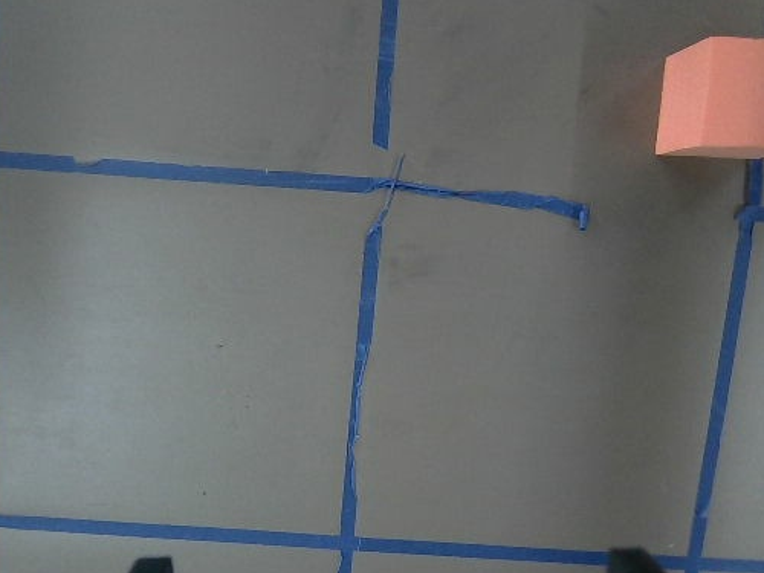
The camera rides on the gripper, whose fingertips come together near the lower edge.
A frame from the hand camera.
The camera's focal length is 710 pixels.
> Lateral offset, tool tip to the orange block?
204 mm to the right
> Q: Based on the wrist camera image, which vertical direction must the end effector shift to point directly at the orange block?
up
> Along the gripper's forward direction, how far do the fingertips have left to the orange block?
238 mm
